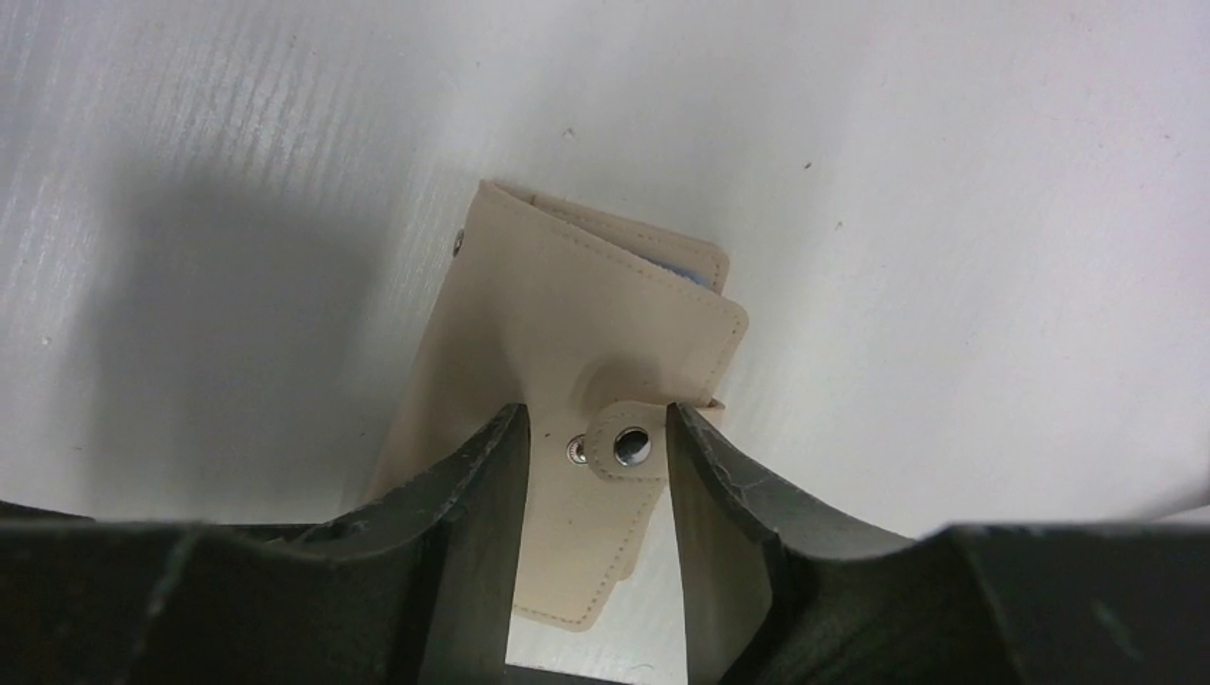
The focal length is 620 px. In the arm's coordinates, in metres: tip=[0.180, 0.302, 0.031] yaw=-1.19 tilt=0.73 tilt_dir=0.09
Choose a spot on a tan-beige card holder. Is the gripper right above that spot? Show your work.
Tan-beige card holder: at (585, 327)
Spot straight below the gripper: (585, 401)
Error right in the picture ≈ 0.000 m
Error up in the picture ≈ 0.019 m
Picture right, in the arm's axes = (cos(yaw), sin(yaw)) = (cos(-1.19), sin(-1.19)) = (0.372, -0.928)
Picture up, in the arm's axes = (-sin(yaw), cos(yaw)) = (0.928, 0.372)
Move = error right × picture right + error up × picture up = 0.000 × (0.372, -0.928) + 0.019 × (0.928, 0.372) = (0.018, 0.007) m
Goal = tip + move = (0.180, 0.302) + (0.018, 0.007) = (0.198, 0.309) m
Length of the move = √(0.018² + 0.007²) = 0.019 m
Lined up (within 0.02 m)? 0.019 < 0.02, so yes
